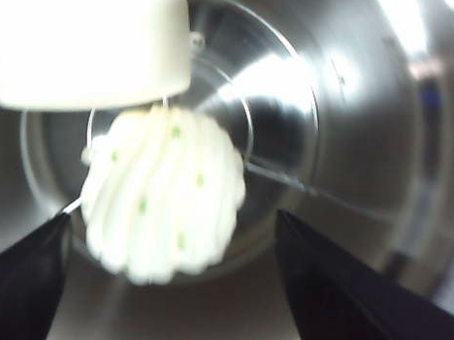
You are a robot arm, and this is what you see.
Q1. How far ahead along the tool axis is the pleated bun at (163, 193) from the TCP? Reply in plain English.
A1. The pleated bun at (163, 193) is 7 mm ahead.

Q2. How far do the fingertips need to slide left or right to match up with the pleated bun at (163, 193)? Reply in plain English.
A2. Something like 4 mm left.

